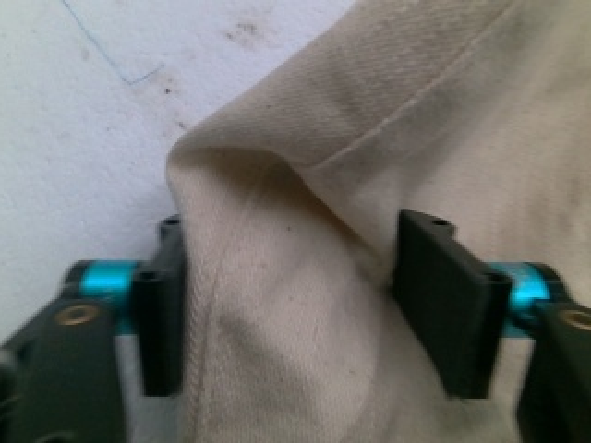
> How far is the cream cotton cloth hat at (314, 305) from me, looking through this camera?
9.5 cm
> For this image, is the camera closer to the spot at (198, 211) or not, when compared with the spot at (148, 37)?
Yes
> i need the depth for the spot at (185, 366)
8.1 cm
